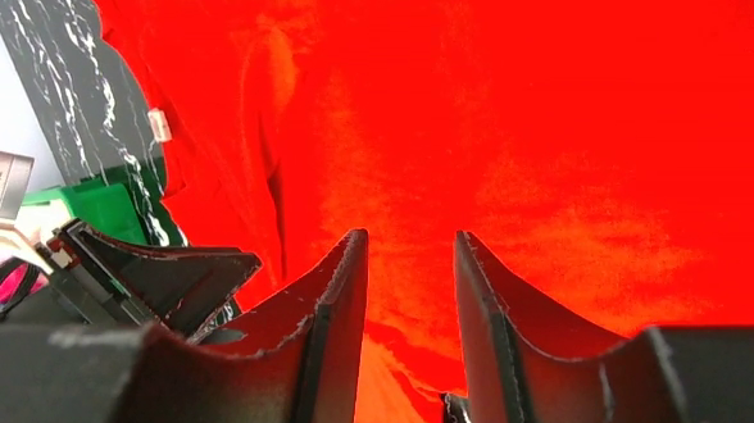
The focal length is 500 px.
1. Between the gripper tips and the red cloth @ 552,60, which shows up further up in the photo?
the red cloth @ 552,60
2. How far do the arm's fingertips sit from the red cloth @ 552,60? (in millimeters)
109 millimeters
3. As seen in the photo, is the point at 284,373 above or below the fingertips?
below
